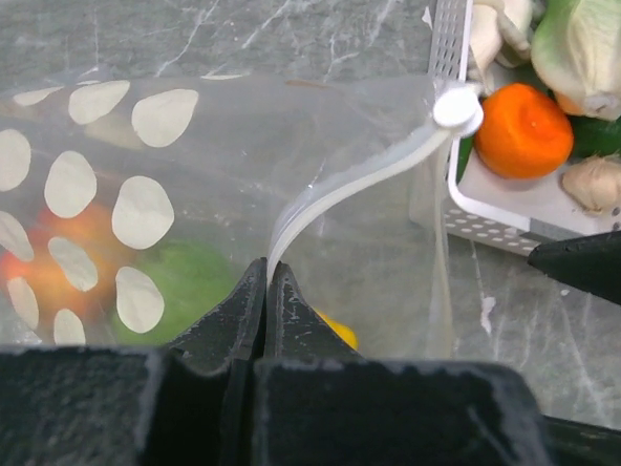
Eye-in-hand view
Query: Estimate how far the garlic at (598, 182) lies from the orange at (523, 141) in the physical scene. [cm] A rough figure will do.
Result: 9 cm.
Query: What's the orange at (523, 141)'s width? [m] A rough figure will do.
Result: 0.08 m.
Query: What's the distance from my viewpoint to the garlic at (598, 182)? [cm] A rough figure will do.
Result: 39 cm.
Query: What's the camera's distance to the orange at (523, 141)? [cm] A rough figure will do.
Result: 37 cm.
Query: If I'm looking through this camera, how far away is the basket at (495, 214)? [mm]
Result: 311 mm.
